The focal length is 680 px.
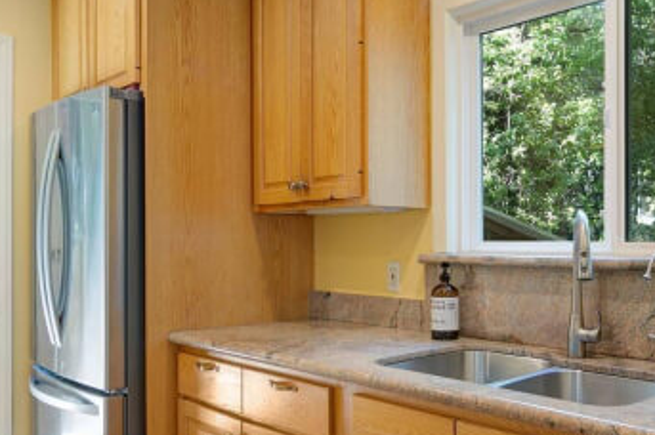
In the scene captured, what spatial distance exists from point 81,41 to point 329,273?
1402 mm

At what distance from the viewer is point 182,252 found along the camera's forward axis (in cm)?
255

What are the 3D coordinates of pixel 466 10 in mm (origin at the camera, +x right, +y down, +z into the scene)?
(491, -724, 2312)

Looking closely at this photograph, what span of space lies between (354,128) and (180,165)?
69cm

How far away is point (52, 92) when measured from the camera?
3248 mm

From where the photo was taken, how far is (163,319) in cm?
251

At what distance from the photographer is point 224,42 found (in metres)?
2.68

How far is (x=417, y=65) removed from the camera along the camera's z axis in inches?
93.5

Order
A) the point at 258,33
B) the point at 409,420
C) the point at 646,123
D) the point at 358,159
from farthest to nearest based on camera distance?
the point at 258,33, the point at 358,159, the point at 646,123, the point at 409,420

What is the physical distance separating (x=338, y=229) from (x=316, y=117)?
0.58 meters

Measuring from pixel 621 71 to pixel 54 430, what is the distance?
243 cm

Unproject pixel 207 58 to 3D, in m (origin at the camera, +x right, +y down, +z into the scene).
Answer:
(-0.44, -0.60, 2.63)

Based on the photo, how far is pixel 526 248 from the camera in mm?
2198

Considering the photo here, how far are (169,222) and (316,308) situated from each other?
0.72 m

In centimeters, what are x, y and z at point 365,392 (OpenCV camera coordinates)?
(10, 45, 174)

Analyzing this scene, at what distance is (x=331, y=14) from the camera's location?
2.34m

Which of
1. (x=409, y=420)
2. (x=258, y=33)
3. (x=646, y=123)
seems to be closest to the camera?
(x=409, y=420)

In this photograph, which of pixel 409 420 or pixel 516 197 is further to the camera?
pixel 516 197

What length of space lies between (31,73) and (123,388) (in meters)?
1.57

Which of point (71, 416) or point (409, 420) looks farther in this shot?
point (71, 416)

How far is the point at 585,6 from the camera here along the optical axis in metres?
2.05

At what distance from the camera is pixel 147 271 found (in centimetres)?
247
